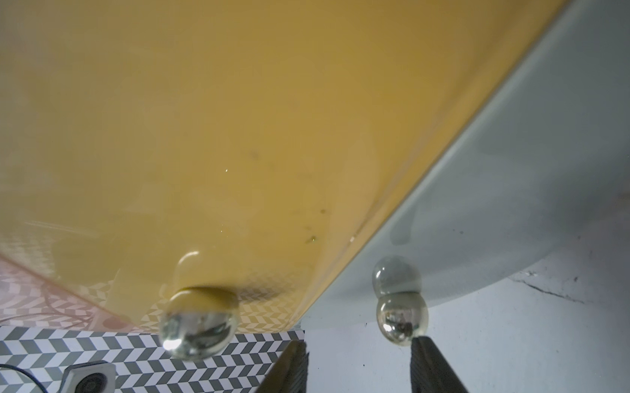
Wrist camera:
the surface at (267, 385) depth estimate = 7 centimetres
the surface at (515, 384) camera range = 10 centimetres
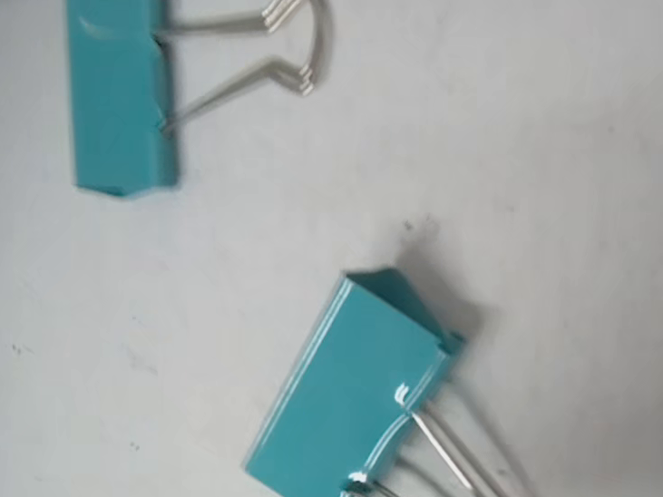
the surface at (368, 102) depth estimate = 12 centimetres
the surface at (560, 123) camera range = 10 centimetres
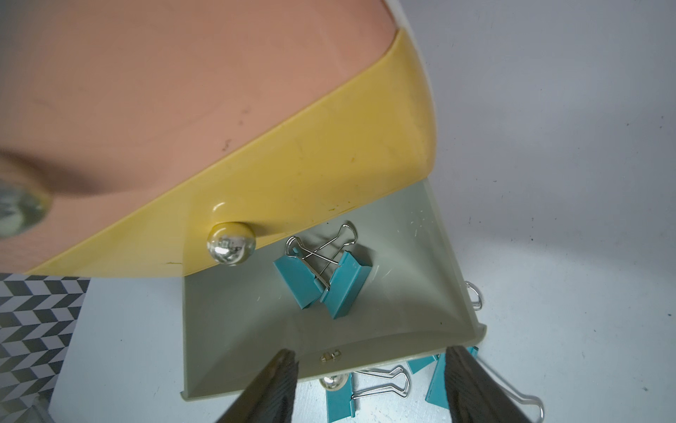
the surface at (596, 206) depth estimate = 17 centimetres
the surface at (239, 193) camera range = 8 centimetres
